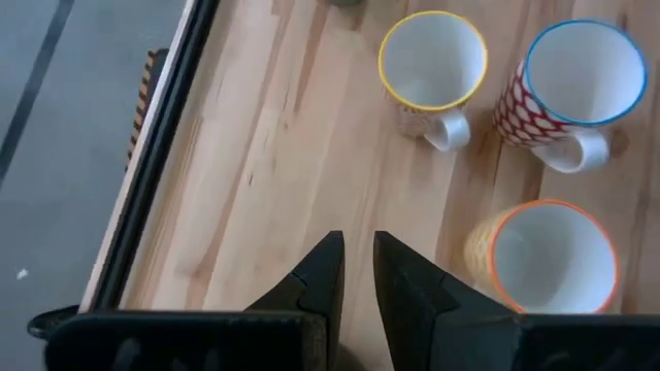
To bring the tool in line with the orange-patterned mug at pixel (539, 250), nudge it right.
Pointing the fingers straight at the red-and-white patterned mug at pixel (575, 83) calls for a shift of 19.9 cm right and 4.3 cm up.
In the photo, the yellow-rimmed mug at pixel (434, 53) is found to the right of the gripper.
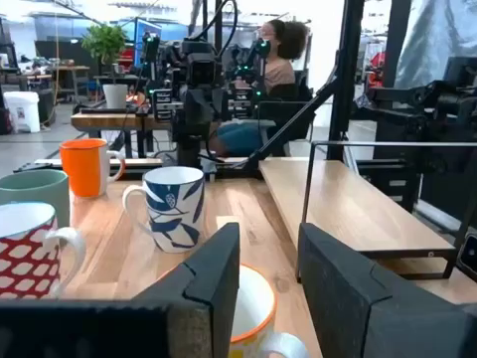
To bring the tool in line with the red-patterned mug at pixel (6, 237), nudge it left.
Pointing the fingers straight at the white mug at pixel (255, 341) calls for a shift of 0.3 cm left and 9.3 cm down.
In the photo, the blue-rimmed mug at pixel (172, 187) is found to the left of the gripper.
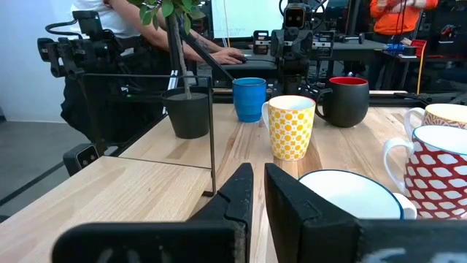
To bring the tool in line with the red-and-white patterned mug at pixel (433, 185), nudge it right.
In the photo, the handle at pixel (419, 112) is found to the right of the gripper.
